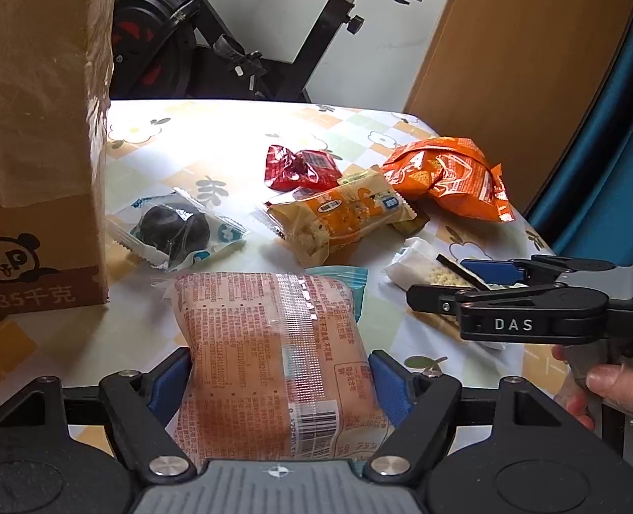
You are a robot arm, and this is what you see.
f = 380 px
What's the distance from my viewpoint to the point seen at 272,359? Give it in m. 0.136 m.
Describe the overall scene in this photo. Several packaged items in colourful plastic wrappers sit on a table with a floral, checked cloth, with a cardboard box on the left. A black gripper with blue pads is around a package covered in red print, and a hand holds a similar device marked DAS on the right. Part of what looks like an exercise bike, a brown panel and a blue-green curtain are in the background.
What is the distance between the camera and the point at 192,91? Give it in m. 1.109 m.
Let me know the depth of the point at 97,379. Give it in m. 0.168 m.
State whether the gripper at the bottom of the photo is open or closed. The gripper is open, with its jaws apart on either side of a printed package.
I need to know: is the point at 181,4 nearer the camera than the point at 196,409 is? No.
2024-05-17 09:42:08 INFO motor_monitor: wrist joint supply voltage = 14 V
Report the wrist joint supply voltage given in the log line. The wrist joint supply voltage is 14 V.
